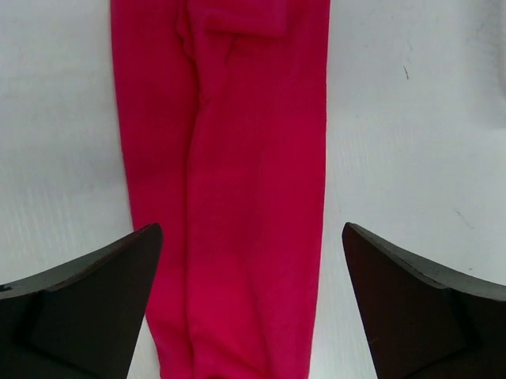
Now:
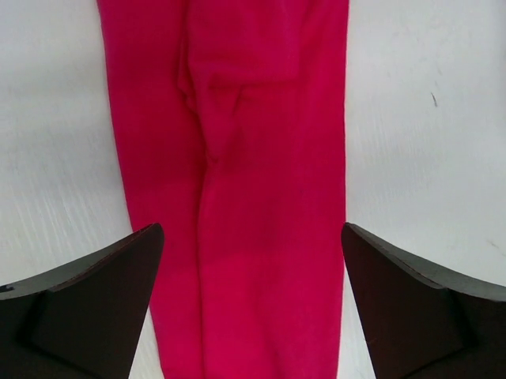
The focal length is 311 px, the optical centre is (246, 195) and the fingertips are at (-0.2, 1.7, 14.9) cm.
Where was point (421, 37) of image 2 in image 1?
[395, 15]
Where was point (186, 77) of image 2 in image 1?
[185, 20]
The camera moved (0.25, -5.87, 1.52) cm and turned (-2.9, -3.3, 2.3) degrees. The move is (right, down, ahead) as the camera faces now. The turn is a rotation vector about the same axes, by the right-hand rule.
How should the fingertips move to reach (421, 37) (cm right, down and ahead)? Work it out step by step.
Match in image 1: (395, 15)
Lens distortion: small
With the camera's turn undone = (395, 15) rotated by (2.9, 3.3, -2.3) degrees = (415, -19)
Parallax in y = -19 - 37 = -56 px
Pixels from centre = -19 - 195 = -214 px
Depth = (focal length * move down - pixels from centre * move ahead) / parallax = (311 * (-5.87) - (-214) * 1.52) / (-56) = (-1825.57 - (-325.28)) / (-56) = -1500.29 / (-56) = 26.8 cm
Right of the camera: about 15.6 cm
Down from the camera: about -14.0 cm
From the fingertips = (right, down, depth) - fingertips = (15.6, -14.0, 26.8) - (-0.2, 1.7, 14.9) = (15.8, -15.7, 11.9) cm
Would the fingertips close on that exact spot? no
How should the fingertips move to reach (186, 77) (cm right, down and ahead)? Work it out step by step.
Match in image 1: (185, 20)
Lens distortion: small
With the camera's turn undone = (185, 20) rotated by (2.9, 3.3, -2.3) degrees = (194, 3)
Parallax in y = 3 - 77 = -74 px
Pixels from centre = 3 - 195 = -192 px
Depth = (focal length * move down - pixels from centre * move ahead) / parallax = (311 * (-5.87) - (-192) * 1.52) / (-74) = (-1825.57 - (-291.84)) / (-74) = -1533.73 / (-74) = 20.7 cm
Right of the camera = (x - centre x) * depth / focal length = (186 - 246) * 20.7 / 311 = -4.0 cm
Down from the camera = (y - centre y) * depth / focal length = (77 - 195) * 20.7 / 311 = -7.9 cm
From the fingertips = (right, down, depth) - fingertips = (-4.0, -7.9, 20.7) - (-0.2, 1.7, 14.9) = (-3.8, -9.6, 5.8) cm
Would the fingertips close on that exact spot? no
